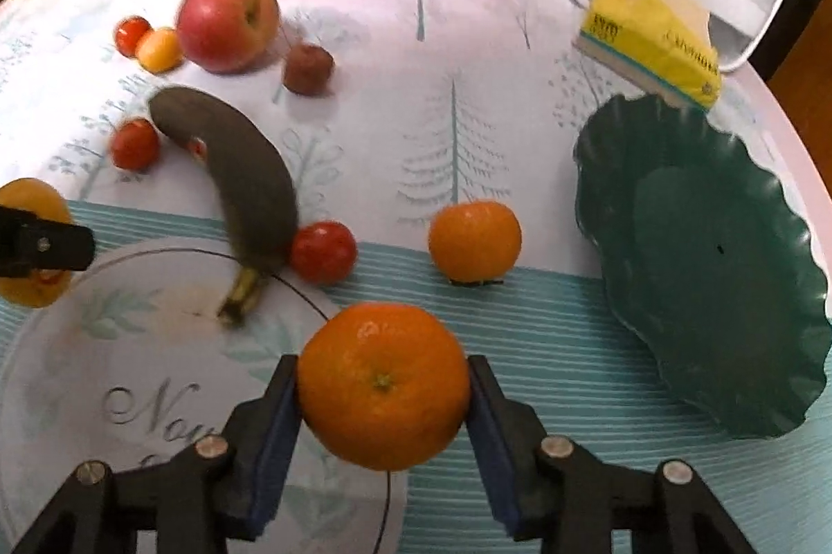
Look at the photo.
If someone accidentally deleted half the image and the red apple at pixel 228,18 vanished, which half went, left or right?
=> Left.
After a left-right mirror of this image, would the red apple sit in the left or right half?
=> Right.
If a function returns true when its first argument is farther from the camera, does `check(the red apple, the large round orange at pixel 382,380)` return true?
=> Yes.
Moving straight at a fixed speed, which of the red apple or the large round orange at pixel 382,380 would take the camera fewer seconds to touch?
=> The large round orange.
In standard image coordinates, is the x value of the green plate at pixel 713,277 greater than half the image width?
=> Yes.
